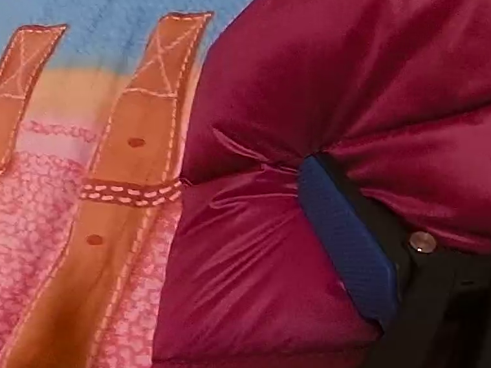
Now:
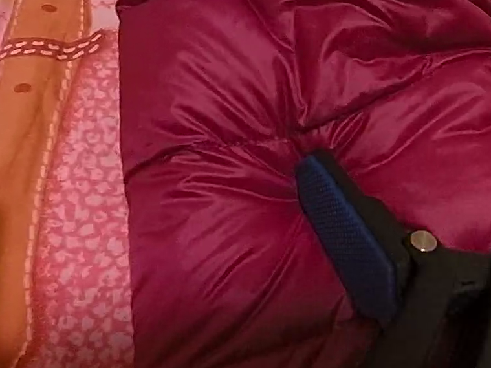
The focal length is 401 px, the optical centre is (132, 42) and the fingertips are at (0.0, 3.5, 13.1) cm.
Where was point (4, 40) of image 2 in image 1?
[88, 174]
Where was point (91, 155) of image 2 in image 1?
[151, 318]
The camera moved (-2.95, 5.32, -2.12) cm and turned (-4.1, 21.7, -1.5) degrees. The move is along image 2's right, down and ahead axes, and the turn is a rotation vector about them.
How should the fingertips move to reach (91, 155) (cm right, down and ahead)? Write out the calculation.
Match in image 1: (151, 318)
Lens distortion: too large to triangulate
Depth by eye ≈ 15.1 cm
Right of the camera ≈ -1.6 cm
Down from the camera ≈ 4.4 cm
Offset = (right, down, depth) - fingertips = (-1.6, 4.4, 15.1) - (0.0, 3.5, 13.1) = (-1.6, 0.9, 2.0) cm
Between the fingers? no
